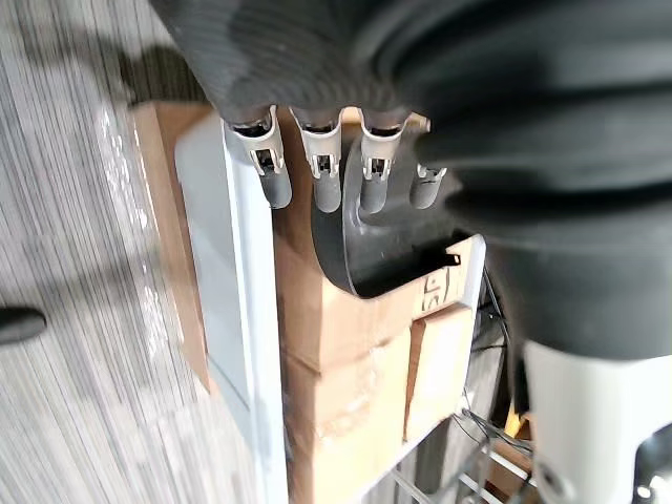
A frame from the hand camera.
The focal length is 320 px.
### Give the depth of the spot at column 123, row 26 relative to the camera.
Roughly 20.5 in.

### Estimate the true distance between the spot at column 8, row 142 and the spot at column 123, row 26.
They're about 10.1 in apart.

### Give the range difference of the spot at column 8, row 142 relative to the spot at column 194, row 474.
Something like -14.7 in.

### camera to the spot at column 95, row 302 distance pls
Maybe 23.2 in.

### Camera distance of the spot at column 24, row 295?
Close to 20.4 in.

